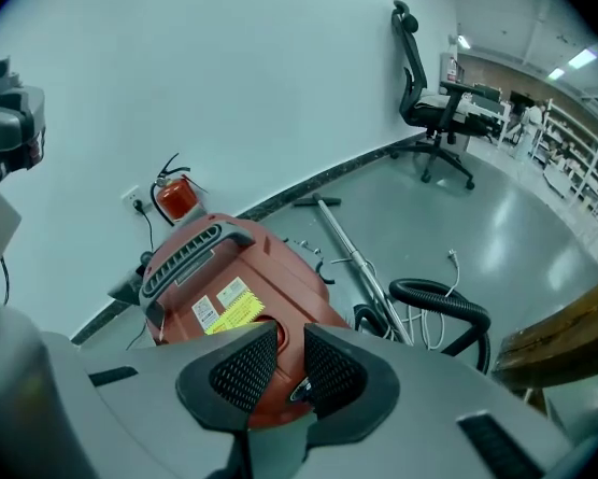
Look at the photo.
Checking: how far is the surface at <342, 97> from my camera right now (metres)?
0.703 metres.
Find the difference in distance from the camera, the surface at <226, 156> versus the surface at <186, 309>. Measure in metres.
0.449 metres.
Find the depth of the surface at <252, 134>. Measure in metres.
0.596 metres.
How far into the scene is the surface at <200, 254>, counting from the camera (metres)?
0.138 metres.
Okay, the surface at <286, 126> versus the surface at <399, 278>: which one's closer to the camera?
The surface at <399, 278>.
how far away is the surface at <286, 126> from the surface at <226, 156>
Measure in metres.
0.306 metres.
